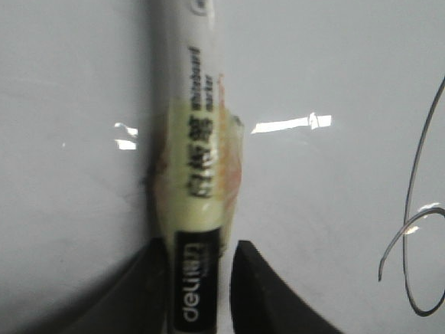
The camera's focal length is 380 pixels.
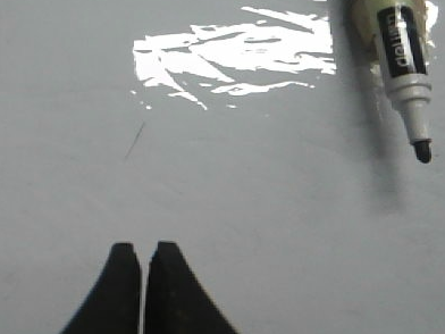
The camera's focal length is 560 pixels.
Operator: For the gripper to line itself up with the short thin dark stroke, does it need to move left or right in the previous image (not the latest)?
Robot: Right.
